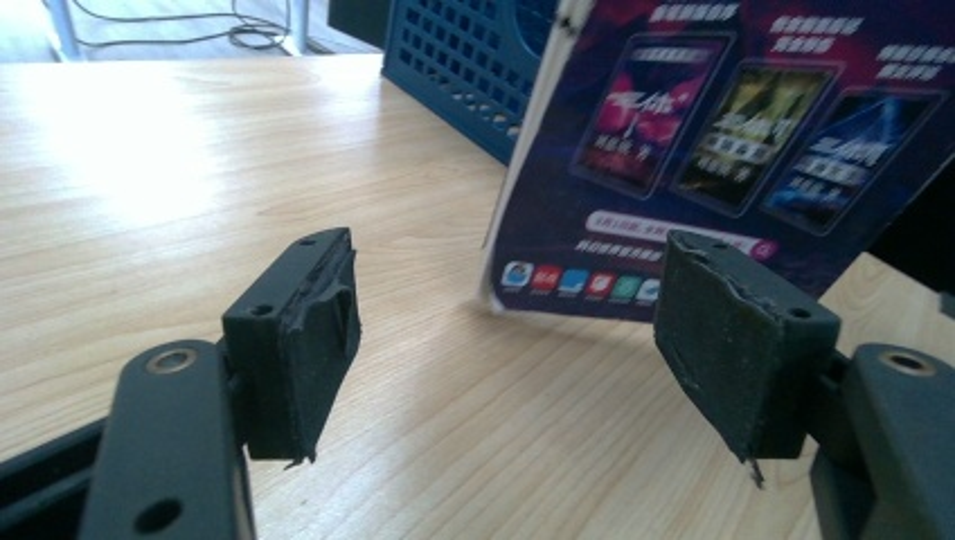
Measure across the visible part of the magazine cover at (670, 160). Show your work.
Real size: about 17.1 cm
Edges: (516, 160), (944, 160)
Size in the image = 944 - 516 = 428 px
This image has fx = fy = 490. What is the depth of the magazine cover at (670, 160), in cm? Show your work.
Distance from the camera = focal length * real size / size in the image = 490 * 17.1 / 428 = 19.6 cm
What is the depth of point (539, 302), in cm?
25.2
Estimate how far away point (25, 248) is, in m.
0.220
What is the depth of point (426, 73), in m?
0.438
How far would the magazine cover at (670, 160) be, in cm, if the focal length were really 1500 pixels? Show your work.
Distance from the camera = focal length * real size / size in the image = 1500 * 17.1 / 428 = 59.9 cm
